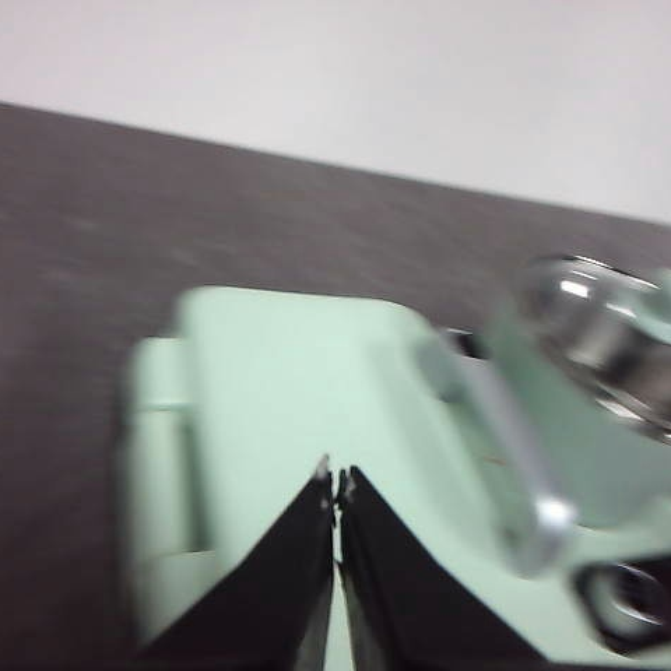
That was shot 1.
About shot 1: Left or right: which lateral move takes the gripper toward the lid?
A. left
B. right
B. right
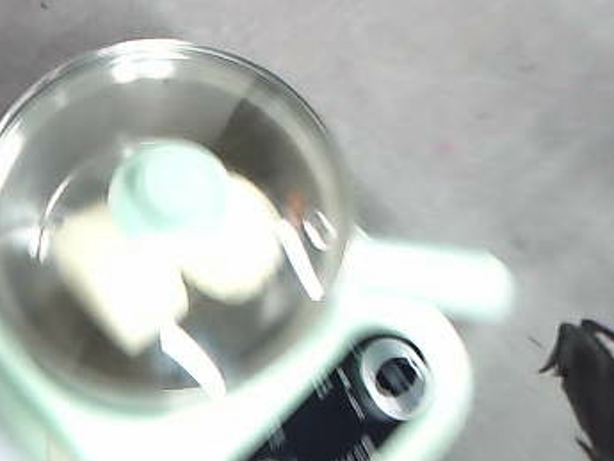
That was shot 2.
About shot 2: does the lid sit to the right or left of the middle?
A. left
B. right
A. left
